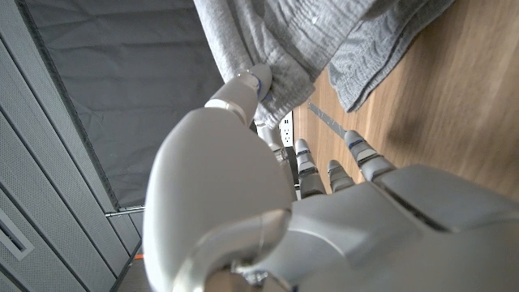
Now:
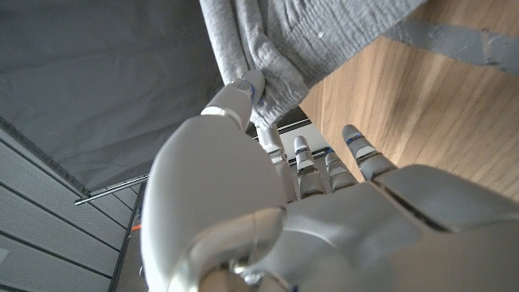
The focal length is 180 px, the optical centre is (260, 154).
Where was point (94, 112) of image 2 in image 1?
[147, 145]
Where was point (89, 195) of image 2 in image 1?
[118, 210]
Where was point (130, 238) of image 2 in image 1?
[130, 266]
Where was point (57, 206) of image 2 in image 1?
[83, 216]
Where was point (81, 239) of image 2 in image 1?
[90, 254]
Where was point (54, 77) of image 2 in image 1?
[131, 118]
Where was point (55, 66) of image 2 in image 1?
[134, 112]
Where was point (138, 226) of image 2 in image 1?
[141, 255]
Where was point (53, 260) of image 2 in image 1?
[61, 268]
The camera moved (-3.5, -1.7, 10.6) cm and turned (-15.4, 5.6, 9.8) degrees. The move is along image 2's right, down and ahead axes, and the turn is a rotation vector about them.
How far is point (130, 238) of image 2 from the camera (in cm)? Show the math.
Same point in image 1: (130, 266)
Lens distortion: small, but non-square pixels can throw off triangulation
Depth by eye ≈ 147.2 cm
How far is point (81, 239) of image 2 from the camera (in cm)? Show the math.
Same point in image 1: (90, 254)
Lens distortion: small, but non-square pixels can throw off triangulation
Depth by eye ≈ 122.6 cm
